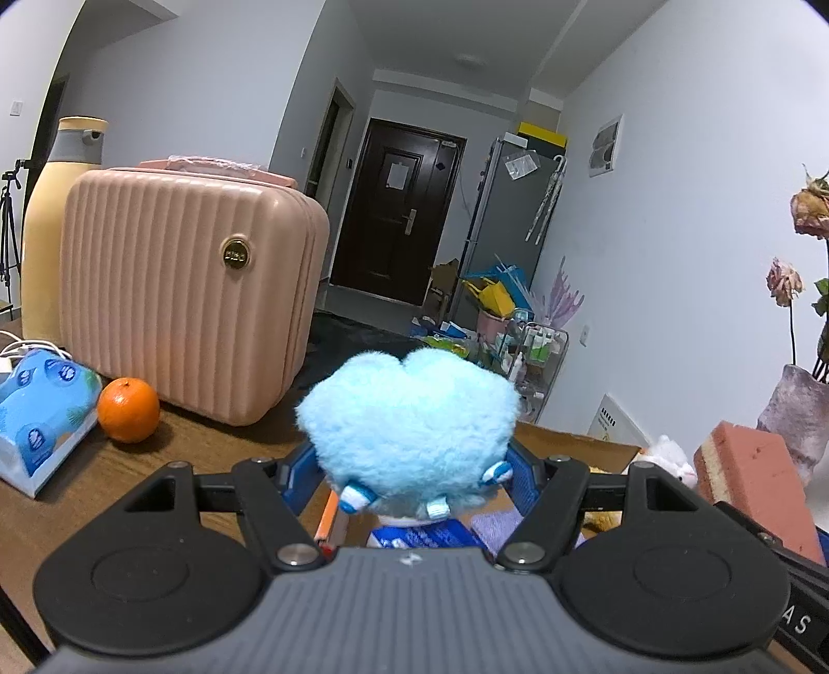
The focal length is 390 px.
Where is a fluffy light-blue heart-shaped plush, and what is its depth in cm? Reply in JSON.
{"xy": [409, 419], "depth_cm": 12.7}
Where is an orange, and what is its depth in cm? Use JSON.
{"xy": [128, 409], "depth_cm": 26.2}
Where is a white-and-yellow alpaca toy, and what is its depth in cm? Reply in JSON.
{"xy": [668, 458], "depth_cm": 28.4}
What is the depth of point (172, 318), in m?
0.307
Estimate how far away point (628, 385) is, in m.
1.213
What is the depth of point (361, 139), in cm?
412.7
